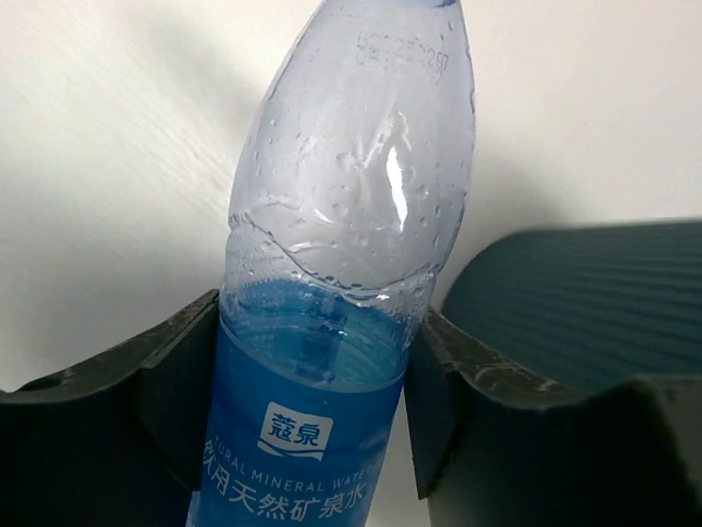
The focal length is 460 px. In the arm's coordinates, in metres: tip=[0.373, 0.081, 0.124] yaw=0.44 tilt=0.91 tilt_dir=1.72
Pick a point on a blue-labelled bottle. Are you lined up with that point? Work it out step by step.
Blue-labelled bottle: at (312, 430)
Spot straight below the gripper: (312, 301)
Error right in the picture ≈ -0.014 m
Error up in the picture ≈ -0.022 m
Picture right, in the arm's axes = (cos(yaw), sin(yaw)) = (cos(0.44), sin(0.44)) = (0.905, 0.426)
Picture up, in the arm's axes = (-sin(yaw), cos(yaw)) = (-0.426, 0.905)
Move = error right * picture right + error up * picture up = -0.014 * (0.905, 0.426) + (-0.022) * (-0.426, 0.905) = (-0.003, -0.026) m
Goal = tip + move = (0.373, 0.081) + (-0.003, -0.026) = (0.370, 0.055) m
Length of the move = sqrt((-0.003)^2 + (-0.026)^2) = 0.026 m
Lined up (within 0.02 m)? 0.026 >= 0.02, so no
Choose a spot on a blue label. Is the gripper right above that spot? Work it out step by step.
Blue label: at (295, 450)
Spot straight below the gripper: (312, 301)
Error right in the picture ≈ -0.017 m
Error up in the picture ≈ -0.027 m
Picture right, in the arm's axes = (cos(yaw), sin(yaw)) = (cos(0.44), sin(0.44)) = (0.905, 0.426)
Picture up, in the arm's axes = (-sin(yaw), cos(yaw)) = (-0.426, 0.905)
Move = error right * picture right + error up * picture up = -0.017 * (0.905, 0.426) + (-0.027) * (-0.426, 0.905) = (-0.004, -0.032) m
Goal = tip + move = (0.373, 0.081) + (-0.004, -0.032) = (0.369, 0.049) m
Length of the move = sqrt((-0.004)^2 + (-0.032)^2) = 0.032 m
Lined up (within 0.02 m)? 0.032 >= 0.02, so no
